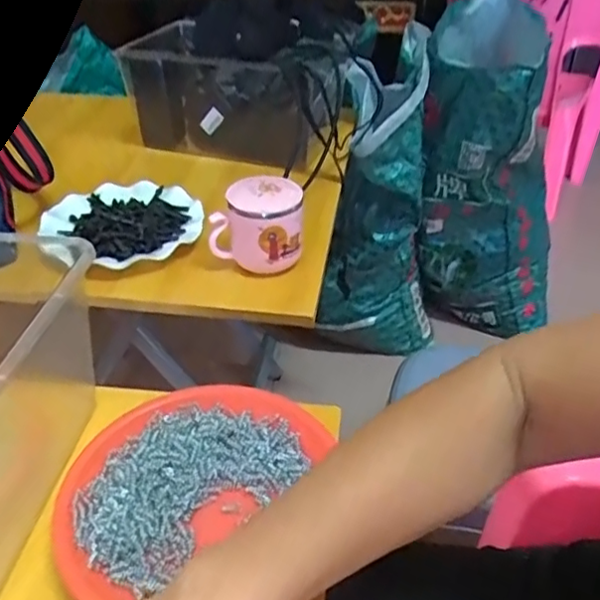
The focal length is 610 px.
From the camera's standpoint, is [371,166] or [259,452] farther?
[371,166]

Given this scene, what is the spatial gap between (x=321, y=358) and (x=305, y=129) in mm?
574

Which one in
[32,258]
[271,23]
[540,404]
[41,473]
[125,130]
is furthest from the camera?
[125,130]

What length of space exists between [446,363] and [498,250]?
0.46 meters

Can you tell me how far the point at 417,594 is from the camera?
0.48 m

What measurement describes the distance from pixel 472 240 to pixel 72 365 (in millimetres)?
890

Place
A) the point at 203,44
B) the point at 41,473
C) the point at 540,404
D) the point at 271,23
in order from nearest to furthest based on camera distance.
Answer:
the point at 540,404
the point at 41,473
the point at 271,23
the point at 203,44

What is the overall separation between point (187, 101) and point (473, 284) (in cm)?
68.6

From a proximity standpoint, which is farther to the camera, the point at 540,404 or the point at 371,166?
the point at 371,166

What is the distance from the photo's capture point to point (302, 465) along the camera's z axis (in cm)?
44.6

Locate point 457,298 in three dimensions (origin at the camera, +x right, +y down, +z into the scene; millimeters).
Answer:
(334, -3, 1296)

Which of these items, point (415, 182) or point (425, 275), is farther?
point (425, 275)

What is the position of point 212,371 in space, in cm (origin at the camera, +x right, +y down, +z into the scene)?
(-17.3, 14.0, 120.4)

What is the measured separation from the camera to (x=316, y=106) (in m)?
0.78

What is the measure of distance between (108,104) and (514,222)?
32.73 inches

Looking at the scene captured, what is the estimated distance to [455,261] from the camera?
1.24m

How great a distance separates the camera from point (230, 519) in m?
0.43

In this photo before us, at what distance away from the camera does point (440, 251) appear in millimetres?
1231

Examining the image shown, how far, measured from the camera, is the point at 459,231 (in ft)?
3.87

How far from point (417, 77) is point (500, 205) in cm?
29.3

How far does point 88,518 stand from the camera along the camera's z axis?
1.328ft

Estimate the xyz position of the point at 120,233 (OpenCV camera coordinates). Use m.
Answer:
(-0.197, -0.073, 0.672)

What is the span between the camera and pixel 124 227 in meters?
0.68
